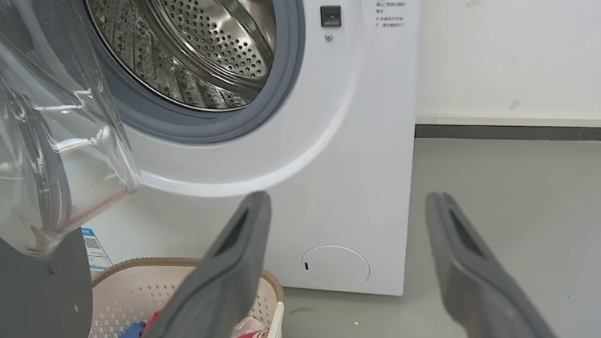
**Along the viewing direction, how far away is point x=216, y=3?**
The depth is 83.8 cm.

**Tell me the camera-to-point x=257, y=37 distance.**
About 84.4 cm.

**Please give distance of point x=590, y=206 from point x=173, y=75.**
Close to 94.5 cm.

